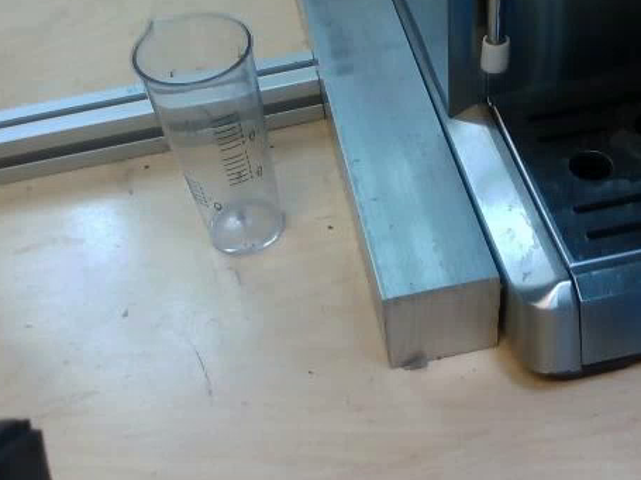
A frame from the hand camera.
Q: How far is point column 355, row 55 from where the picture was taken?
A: It's 46.8 centimeters away.
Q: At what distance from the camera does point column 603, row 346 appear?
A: Its depth is about 35.0 centimeters.
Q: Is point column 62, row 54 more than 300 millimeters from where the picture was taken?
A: yes
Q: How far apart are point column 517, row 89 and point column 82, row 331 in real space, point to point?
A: Just about 24.4 centimeters.
